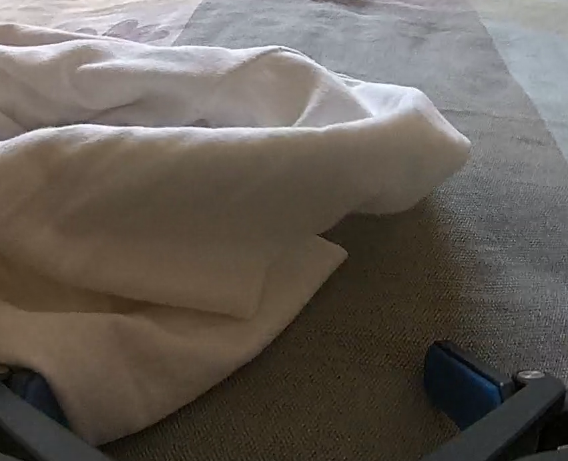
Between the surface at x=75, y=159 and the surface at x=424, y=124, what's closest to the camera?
surface at x=75, y=159
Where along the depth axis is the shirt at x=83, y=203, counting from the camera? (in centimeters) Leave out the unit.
11.9
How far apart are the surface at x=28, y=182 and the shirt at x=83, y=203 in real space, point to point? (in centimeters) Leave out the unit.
1.5
